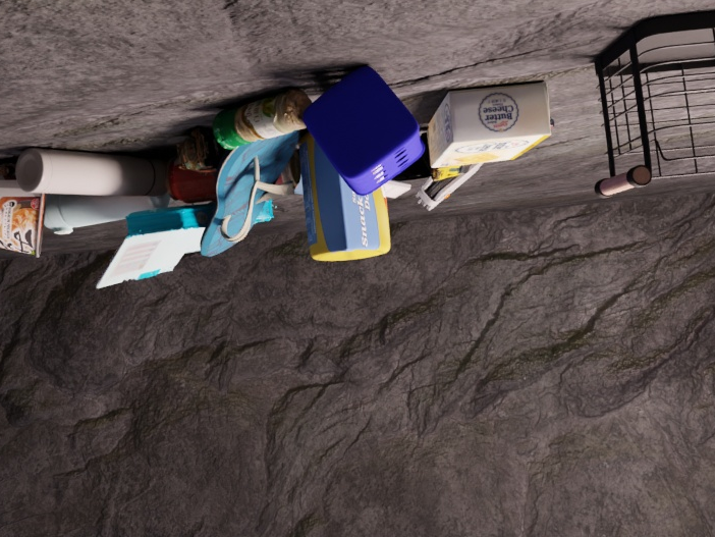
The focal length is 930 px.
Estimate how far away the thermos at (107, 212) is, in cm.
138.7
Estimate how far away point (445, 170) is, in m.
1.175
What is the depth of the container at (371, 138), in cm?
86.7
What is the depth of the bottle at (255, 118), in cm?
92.3
